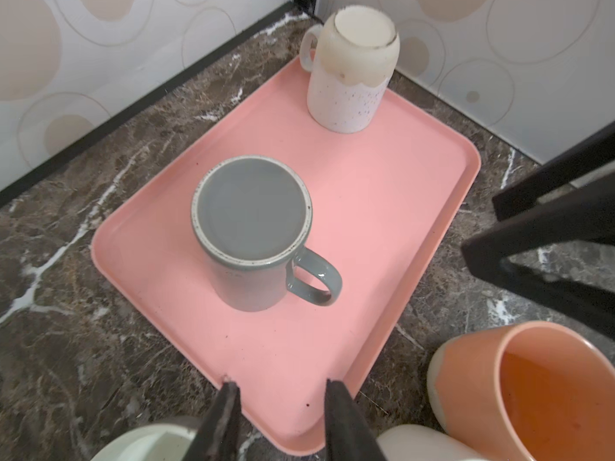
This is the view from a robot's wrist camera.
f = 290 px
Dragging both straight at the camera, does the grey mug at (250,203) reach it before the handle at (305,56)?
Yes
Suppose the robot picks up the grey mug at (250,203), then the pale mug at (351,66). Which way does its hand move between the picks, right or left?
Right
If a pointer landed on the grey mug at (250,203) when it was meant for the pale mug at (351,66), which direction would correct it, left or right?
Right
